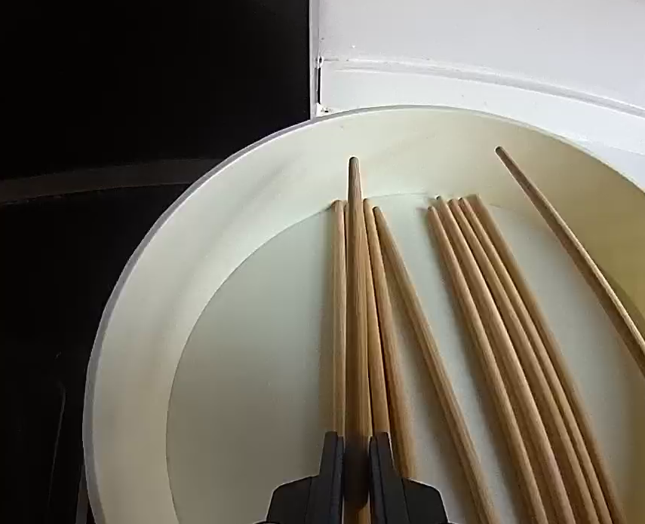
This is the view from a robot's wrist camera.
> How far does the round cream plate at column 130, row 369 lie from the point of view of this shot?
16 cm
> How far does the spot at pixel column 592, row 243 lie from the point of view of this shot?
23 cm
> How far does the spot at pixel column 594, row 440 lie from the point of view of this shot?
17 cm
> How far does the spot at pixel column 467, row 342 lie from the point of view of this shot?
21 cm
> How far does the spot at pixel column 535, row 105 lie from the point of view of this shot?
33 cm
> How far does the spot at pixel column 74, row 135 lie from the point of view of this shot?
28 cm
